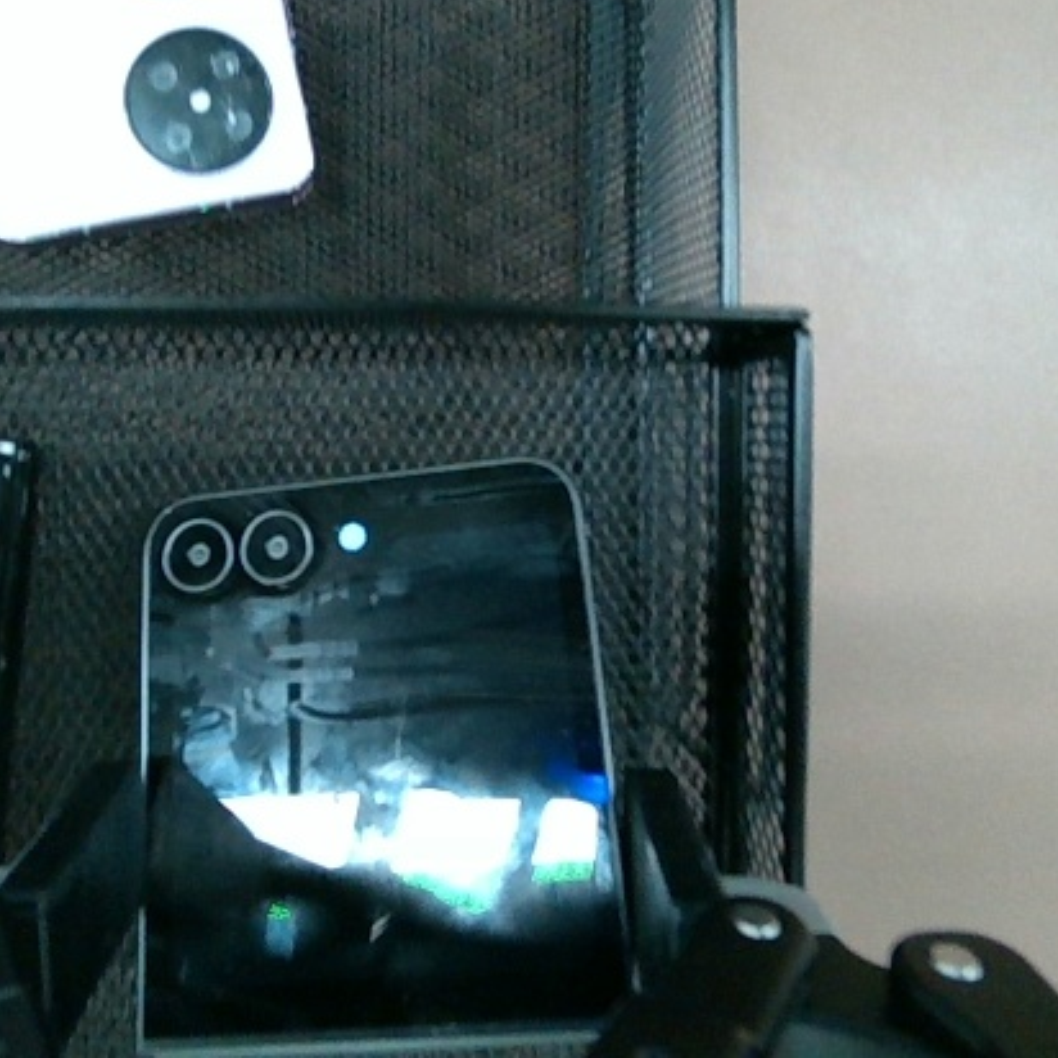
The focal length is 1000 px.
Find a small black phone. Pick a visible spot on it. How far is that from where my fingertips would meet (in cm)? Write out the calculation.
Where the fingertips would meet: at (390, 807), depth ≈ 16.4 cm
Small black phone: at (383, 864), depth ≈ 14.9 cm
Forward = object depth - fingertip depth = 14.9 - 16.4 = -1.5 cm
Right of the fingertips ≈ 0.0 cm
Down from the fingertips ≈ 0.3 cm
Distance = √(forward² + right² + down²) = √((-1.5)² + 0.0² + 0.3²) = 1.5 cm
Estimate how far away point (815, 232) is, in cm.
31.8
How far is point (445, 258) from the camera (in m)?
0.306
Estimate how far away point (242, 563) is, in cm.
16.3
